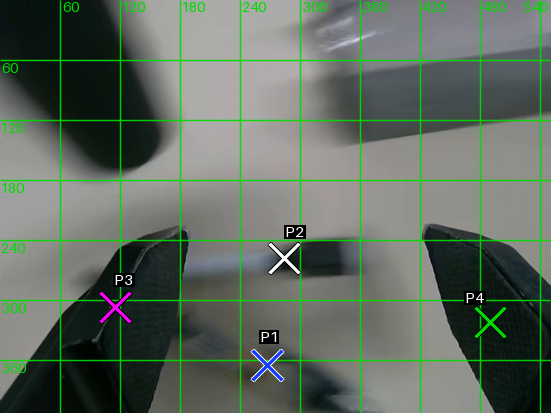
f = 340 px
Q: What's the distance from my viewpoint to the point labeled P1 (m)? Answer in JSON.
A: {"answer_m": 0.125}
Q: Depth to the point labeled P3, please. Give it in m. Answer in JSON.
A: {"answer_m": 0.061}
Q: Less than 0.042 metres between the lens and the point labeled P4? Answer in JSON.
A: {"answer": false}
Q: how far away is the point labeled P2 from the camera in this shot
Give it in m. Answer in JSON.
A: {"answer_m": 0.146}
